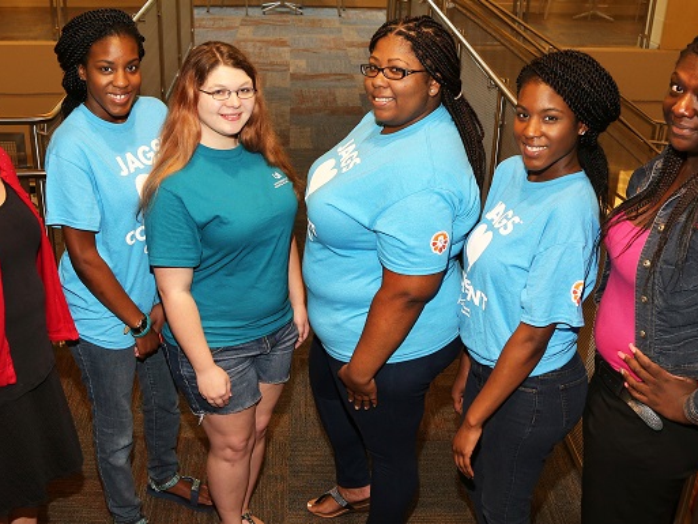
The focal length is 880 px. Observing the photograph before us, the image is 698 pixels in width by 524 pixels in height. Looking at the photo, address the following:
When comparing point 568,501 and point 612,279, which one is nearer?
point 612,279

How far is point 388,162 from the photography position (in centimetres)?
207

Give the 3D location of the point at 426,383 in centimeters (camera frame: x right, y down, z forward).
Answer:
(21, 32, 234)

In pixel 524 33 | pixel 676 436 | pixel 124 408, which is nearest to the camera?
pixel 676 436

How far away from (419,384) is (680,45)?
649 centimetres

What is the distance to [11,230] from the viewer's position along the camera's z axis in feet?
6.60

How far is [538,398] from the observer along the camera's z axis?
81.7 inches

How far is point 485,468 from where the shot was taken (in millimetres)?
2213

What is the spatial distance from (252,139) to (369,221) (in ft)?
1.33

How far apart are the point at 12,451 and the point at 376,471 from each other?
987mm

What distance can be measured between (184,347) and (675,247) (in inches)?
47.3

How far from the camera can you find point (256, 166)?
223cm

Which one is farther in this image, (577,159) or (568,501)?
(568,501)

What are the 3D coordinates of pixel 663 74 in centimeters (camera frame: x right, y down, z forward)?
(274, -164, 779)

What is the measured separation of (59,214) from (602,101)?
1344 millimetres

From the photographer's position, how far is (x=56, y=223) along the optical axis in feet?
7.28

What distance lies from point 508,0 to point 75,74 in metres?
6.34

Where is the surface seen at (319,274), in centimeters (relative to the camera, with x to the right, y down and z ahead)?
(-8, 3, 228)

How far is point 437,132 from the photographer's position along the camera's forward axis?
212 centimetres

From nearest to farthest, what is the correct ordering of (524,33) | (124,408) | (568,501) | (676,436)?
(676,436) < (124,408) < (568,501) < (524,33)

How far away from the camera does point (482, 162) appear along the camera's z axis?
7.51 ft

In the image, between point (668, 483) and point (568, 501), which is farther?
point (568, 501)

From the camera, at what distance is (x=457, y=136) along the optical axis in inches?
84.7
